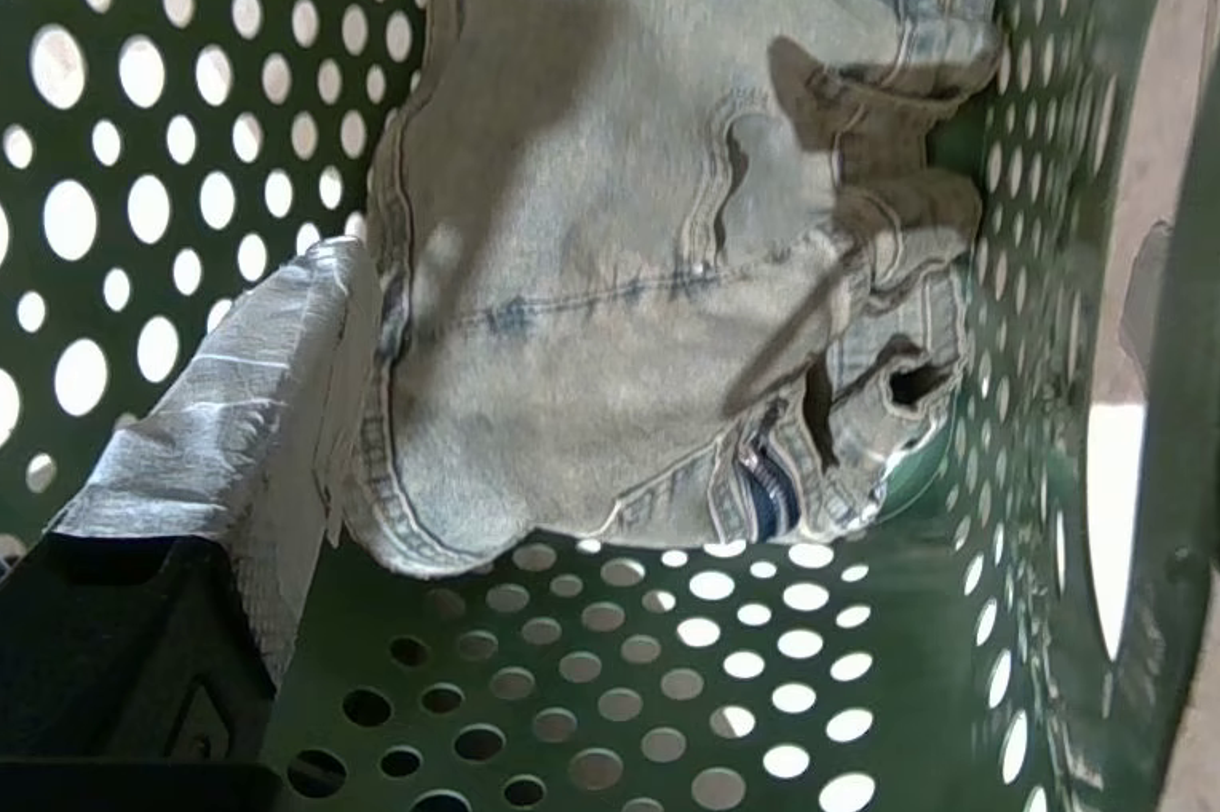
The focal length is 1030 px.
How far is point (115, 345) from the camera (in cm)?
21.1
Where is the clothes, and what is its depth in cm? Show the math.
Position in the image: (649, 256)
Edge pixels: (373, 187), (970, 253)
Size in pixels = sqrt((970 - 373)^2 + (253 - 187)^2) = 601 px
True size: about 22.1 cm
Depth = focal length * true size / size in pixels = 1030 * 22.1 / 601 = 37.9 cm
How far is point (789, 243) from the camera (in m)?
0.373
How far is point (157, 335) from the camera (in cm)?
22.3
